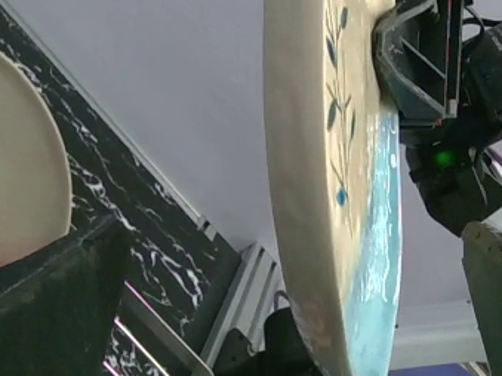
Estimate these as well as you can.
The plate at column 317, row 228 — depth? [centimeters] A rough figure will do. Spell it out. thirteen centimetres
